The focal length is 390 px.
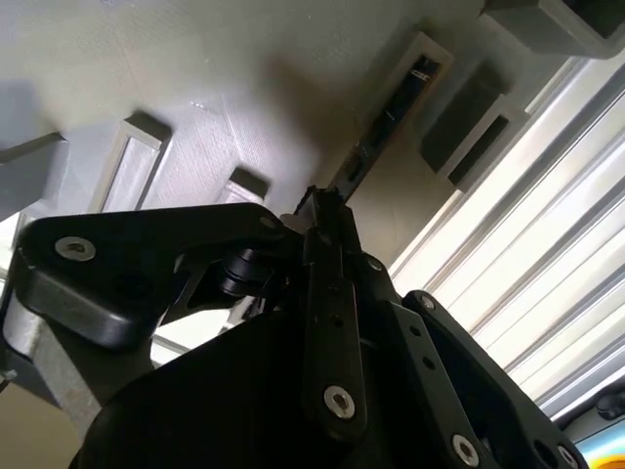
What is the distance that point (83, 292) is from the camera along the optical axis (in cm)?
6.5

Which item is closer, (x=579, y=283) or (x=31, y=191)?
(x=31, y=191)

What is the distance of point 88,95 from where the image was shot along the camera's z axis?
156 millimetres

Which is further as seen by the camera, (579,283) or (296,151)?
(579,283)

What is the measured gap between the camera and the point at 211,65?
0.150 metres

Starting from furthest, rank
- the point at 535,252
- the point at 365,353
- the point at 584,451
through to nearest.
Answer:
the point at 584,451
the point at 535,252
the point at 365,353

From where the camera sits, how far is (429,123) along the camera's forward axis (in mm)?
159

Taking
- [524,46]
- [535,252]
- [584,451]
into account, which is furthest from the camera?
[584,451]

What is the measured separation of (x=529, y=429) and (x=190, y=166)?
0.494ft

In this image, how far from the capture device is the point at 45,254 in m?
0.068

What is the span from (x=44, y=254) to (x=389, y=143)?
4.73 inches

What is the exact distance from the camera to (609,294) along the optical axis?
20.6 centimetres

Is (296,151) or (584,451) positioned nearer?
(296,151)

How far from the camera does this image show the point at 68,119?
161 millimetres

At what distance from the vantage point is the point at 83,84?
0.154 m

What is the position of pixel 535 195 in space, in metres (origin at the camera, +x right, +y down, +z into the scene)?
(0.106, -0.018, 0.181)

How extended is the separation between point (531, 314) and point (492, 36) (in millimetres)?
148

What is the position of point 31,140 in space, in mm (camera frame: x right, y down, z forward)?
(-113, -38, 155)

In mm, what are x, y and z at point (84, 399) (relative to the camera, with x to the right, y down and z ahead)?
(-36, 26, 61)

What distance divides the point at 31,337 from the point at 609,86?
21.0 centimetres

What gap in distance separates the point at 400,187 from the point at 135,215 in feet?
0.386

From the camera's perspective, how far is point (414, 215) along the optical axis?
17.8 cm

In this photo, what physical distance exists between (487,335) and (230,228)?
183mm
